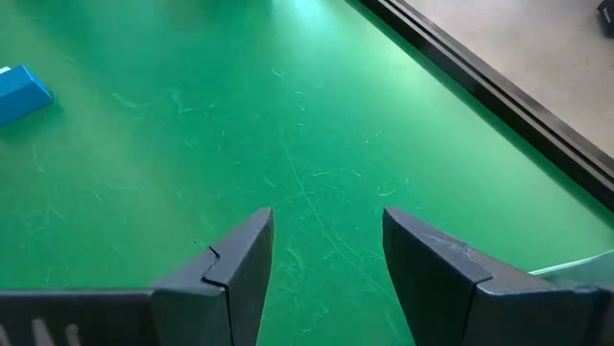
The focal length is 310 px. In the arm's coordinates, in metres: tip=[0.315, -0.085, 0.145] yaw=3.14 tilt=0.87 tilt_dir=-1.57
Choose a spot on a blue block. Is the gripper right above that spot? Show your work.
Blue block: pixel (24, 94)
Where the gripper would land: (317, 289)
Error right in the picture ≈ -0.279 m
Error up in the picture ≈ 0.170 m
Picture right, in the arm's axes = (cos(yaw), sin(yaw)) = (cos(3.14), sin(3.14)) = (-1.000, 0.002)
Picture up, in the arm's axes = (-sin(yaw), cos(yaw)) = (-0.002, -1.000)
Move = error right · picture right + error up · picture up = -0.279 · (-1.000, 0.002) + 0.170 · (-0.002, -1.000) = (0.279, -0.171) m
Target = tip + move = (0.315, -0.085) + (0.279, -0.171) = (0.594, -0.256) m
Distance to move = √(0.279² + (-0.171)²) = 0.327 m
Lined up (within 0.02 m)? 0.327 ≥ 0.02, so no
